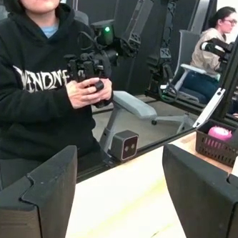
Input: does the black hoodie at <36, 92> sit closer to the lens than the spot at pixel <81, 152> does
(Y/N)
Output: Y
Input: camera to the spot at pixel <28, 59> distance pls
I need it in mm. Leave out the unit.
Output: 581
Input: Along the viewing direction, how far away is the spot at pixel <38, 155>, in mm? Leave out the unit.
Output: 609
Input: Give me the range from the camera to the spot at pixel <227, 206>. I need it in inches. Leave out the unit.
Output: 2.5
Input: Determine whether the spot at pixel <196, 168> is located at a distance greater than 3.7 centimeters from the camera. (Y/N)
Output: Y
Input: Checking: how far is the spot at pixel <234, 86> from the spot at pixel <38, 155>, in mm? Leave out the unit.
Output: 606
